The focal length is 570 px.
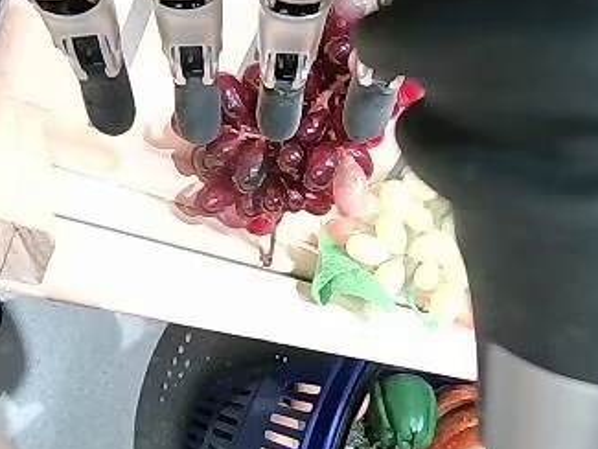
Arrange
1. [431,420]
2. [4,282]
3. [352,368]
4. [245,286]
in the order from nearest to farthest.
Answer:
[4,282]
[245,286]
[352,368]
[431,420]

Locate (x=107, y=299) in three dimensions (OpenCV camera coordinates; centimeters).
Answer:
(-8.4, 3.3, 24.3)

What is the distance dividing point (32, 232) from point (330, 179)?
166mm

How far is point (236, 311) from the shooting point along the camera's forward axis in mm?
285

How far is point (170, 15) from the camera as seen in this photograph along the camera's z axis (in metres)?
0.14

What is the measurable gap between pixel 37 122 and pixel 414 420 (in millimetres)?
500

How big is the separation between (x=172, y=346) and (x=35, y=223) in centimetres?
53.0

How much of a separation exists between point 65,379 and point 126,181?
43.8 centimetres

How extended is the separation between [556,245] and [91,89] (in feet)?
0.43

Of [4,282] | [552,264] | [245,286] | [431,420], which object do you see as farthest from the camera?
[431,420]

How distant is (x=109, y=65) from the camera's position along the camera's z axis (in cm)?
14.7

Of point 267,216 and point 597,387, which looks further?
point 267,216

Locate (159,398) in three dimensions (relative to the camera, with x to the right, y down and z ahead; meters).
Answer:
(-0.182, 0.227, 0.720)

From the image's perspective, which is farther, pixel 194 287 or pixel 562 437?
pixel 194 287

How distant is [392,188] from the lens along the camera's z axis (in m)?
0.39

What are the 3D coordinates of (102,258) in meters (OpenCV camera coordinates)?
(-0.089, 0.016, 0.251)

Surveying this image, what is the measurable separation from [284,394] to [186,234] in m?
0.23

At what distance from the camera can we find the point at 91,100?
0.515 ft

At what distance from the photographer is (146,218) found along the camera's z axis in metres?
0.31

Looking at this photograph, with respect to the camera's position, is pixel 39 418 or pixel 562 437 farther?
pixel 39 418

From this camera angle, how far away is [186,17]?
0.14m

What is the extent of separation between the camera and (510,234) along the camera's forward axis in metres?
0.06

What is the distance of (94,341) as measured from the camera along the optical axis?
2.234 ft
